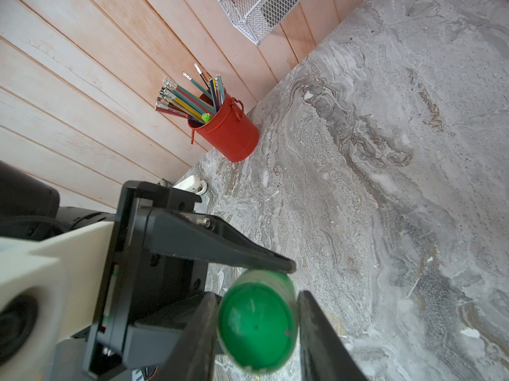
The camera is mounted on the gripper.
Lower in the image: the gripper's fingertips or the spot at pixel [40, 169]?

The gripper's fingertips

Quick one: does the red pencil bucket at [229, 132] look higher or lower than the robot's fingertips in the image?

Higher

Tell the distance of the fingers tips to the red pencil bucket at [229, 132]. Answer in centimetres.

36 centimetres

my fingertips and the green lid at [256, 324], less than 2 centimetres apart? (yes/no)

Yes

